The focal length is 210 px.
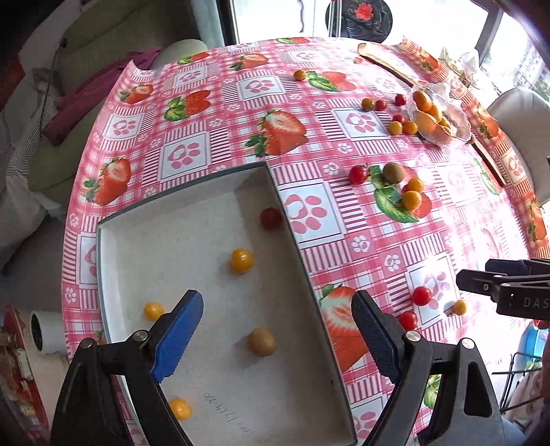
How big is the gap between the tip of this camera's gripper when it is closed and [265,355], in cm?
6.9

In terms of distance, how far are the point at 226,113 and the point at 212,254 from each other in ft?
0.695

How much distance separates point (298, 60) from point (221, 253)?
0.410 meters

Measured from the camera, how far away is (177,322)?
0.078 m

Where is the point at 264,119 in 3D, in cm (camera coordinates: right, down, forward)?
(-1.7, -15.9, 26.3)

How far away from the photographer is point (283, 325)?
0.178 metres

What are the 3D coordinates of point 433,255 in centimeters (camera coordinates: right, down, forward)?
(18.2, 2.4, 19.7)

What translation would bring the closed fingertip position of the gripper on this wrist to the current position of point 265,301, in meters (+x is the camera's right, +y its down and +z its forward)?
(-0.010, 0.026, 0.055)

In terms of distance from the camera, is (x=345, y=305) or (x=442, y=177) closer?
(x=345, y=305)

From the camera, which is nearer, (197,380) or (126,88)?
(197,380)

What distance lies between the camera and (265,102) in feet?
0.901

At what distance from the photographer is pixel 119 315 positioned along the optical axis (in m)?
0.177

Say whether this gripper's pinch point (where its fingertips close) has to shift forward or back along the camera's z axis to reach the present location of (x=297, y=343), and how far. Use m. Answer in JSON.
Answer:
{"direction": "forward", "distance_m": 0.042}

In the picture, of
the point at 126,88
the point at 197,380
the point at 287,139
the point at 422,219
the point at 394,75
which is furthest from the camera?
the point at 394,75

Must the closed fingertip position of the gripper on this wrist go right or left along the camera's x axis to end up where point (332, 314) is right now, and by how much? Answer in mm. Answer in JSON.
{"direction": "right", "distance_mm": 52}

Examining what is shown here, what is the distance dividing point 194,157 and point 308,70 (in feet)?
0.912

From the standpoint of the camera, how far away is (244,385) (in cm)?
15.9

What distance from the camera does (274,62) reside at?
32.7cm

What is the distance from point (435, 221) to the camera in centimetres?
21.0

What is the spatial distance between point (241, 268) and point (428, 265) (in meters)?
0.202

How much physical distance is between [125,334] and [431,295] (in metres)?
0.343

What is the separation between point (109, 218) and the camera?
183 mm

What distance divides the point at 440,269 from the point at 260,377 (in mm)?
225

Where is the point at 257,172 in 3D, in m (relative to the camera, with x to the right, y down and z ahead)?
(-0.019, -0.062, 0.206)

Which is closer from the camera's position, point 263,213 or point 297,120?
point 263,213

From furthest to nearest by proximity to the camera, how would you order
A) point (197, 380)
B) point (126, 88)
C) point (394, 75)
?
point (394, 75) > point (126, 88) > point (197, 380)

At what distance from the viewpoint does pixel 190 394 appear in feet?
0.506
